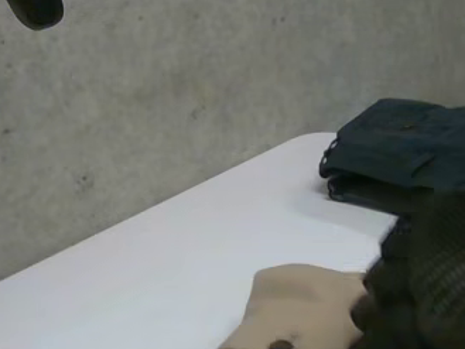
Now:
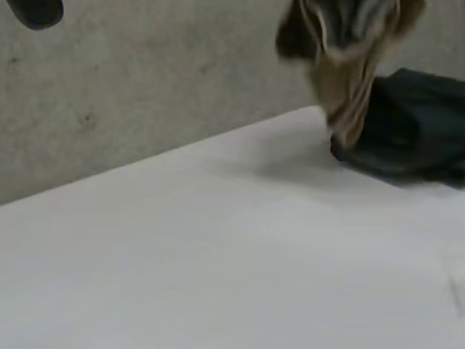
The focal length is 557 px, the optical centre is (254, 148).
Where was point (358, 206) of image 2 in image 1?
[363, 242]
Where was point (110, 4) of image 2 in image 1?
[96, 64]
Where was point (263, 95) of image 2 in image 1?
[255, 130]
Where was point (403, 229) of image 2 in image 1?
hidden
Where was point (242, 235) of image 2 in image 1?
hidden
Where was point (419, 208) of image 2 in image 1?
hidden
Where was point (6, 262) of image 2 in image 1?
[21, 339]
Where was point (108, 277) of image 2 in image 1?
[125, 346]
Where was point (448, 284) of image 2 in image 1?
hidden
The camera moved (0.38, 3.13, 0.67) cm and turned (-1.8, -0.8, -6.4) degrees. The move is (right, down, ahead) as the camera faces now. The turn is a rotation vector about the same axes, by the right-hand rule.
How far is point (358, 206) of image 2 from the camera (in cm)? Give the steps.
Match in image 1: (363, 242)
Lens distortion: small
With the camera's turn undone = (363, 242) rotated by (1.8, 0.8, 6.4) degrees = (360, 236)
Shift in y = 236 - 206 = 30 px
Pixels from centre = 236 - 148 = 88 px
Depth = (focal length * move down - pixels from centre * move ahead) / shift = (557 * 3.13 - 88 * 0.67) / 30 = (1743.41 - 58.96) / 30 = 1684.45 / 30 = 56.1 cm
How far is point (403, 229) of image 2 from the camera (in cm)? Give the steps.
Match in image 1: hidden, so can't triangulate
Estimated depth ~ 49.8 cm
